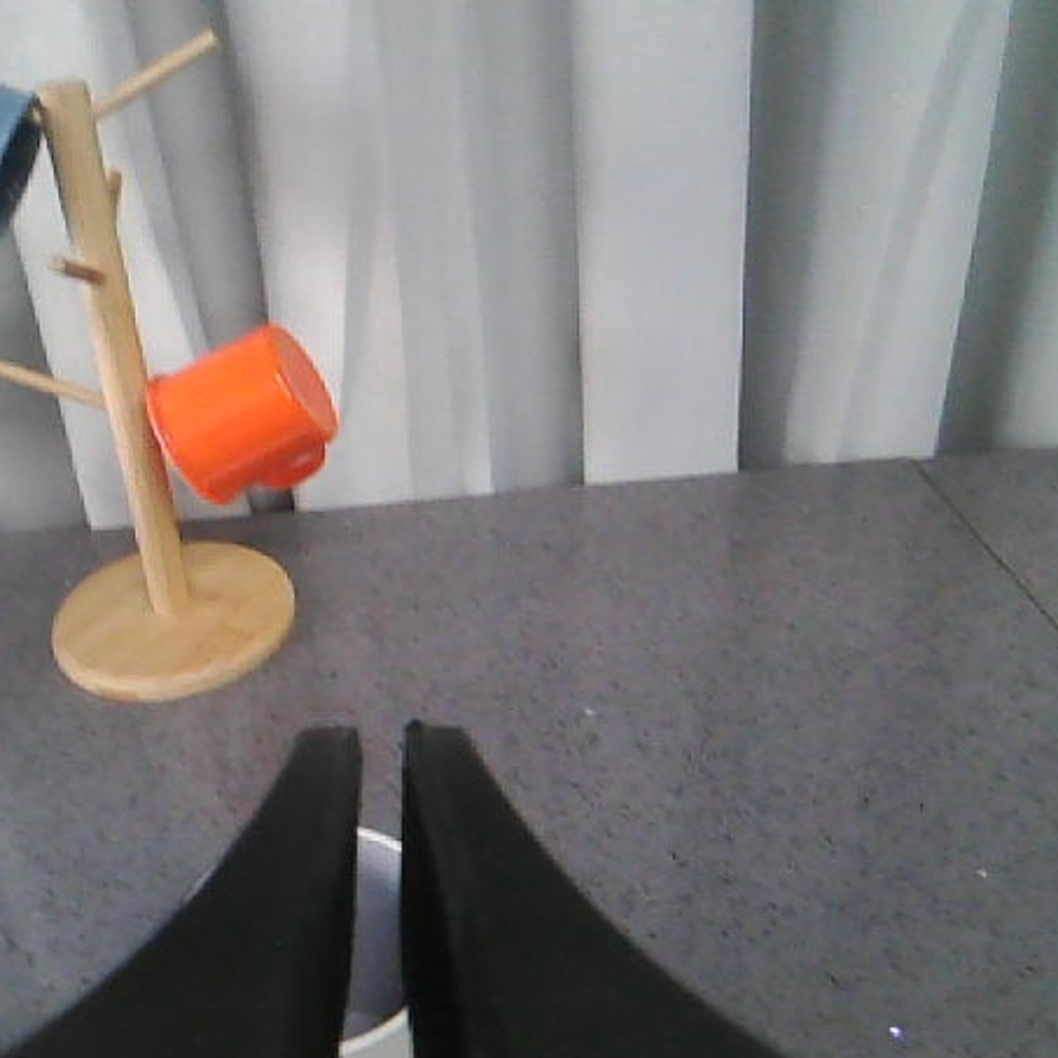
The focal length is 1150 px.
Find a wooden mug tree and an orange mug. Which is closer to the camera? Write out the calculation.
Wooden mug tree: at (178, 617), depth ≈ 62.1 cm
Orange mug: at (246, 419), depth ≈ 53.7 cm
Comparison: 53.7 < 62.1
Answer: orange mug
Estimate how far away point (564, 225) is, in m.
0.654
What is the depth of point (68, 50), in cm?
58.1
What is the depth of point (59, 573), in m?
0.689
